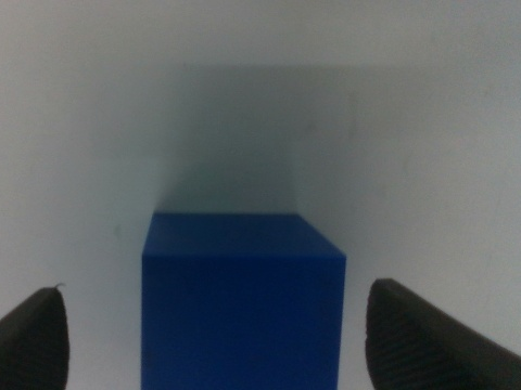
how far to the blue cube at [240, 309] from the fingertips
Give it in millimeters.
Roughly 8 millimeters
